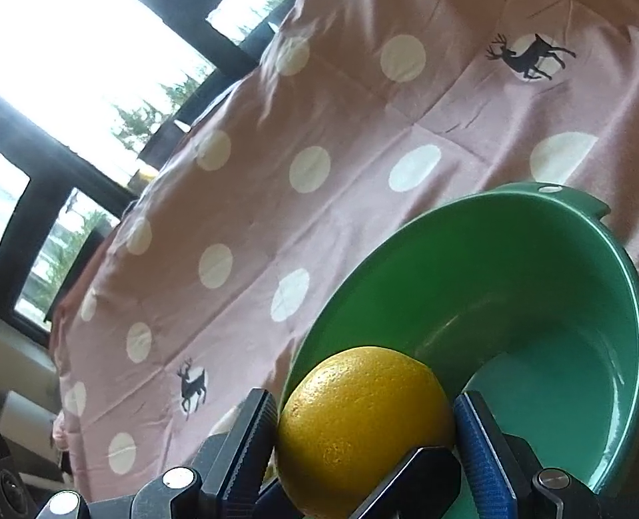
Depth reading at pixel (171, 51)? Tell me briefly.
Close to 45.3 inches.
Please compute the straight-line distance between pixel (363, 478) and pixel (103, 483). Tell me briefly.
It comes to 25.4 inches.
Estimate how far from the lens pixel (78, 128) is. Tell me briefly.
Approximately 46.3 inches.
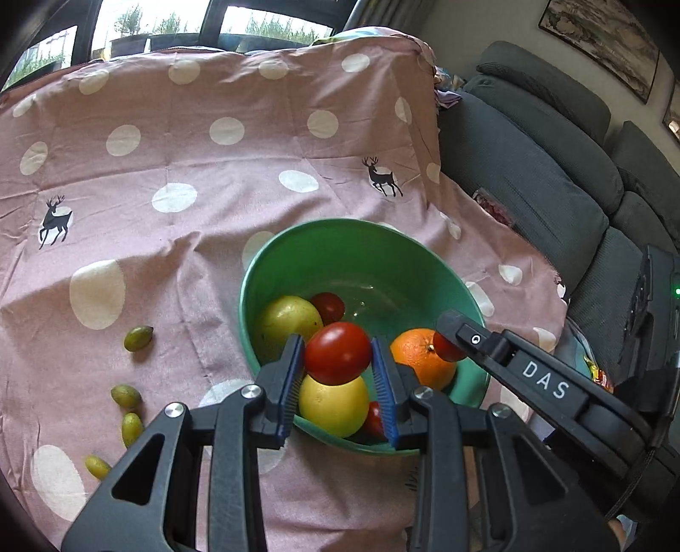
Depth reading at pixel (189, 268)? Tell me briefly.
Close to 8.1 inches.
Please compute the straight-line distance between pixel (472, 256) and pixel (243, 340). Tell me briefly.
It comes to 19.0 inches.
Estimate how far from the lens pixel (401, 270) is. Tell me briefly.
Approximately 10.5 inches.
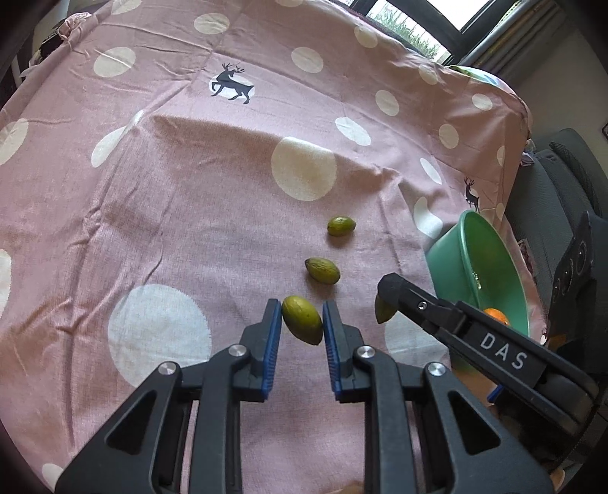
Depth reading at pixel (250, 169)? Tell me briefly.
Close to 7.5 inches.
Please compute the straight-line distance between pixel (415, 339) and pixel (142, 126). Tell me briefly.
It comes to 11.5 inches.
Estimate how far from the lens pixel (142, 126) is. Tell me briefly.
Approximately 5.5 inches.
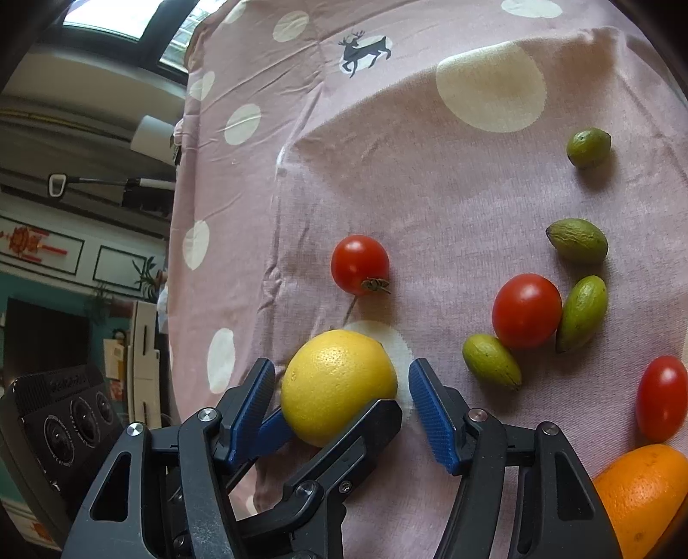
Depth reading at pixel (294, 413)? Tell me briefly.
Close to 4.0 inches.
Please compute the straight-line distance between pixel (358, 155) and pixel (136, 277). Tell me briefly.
It comes to 94.4 inches.
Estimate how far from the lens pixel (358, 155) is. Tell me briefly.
Approximately 6.2 inches.
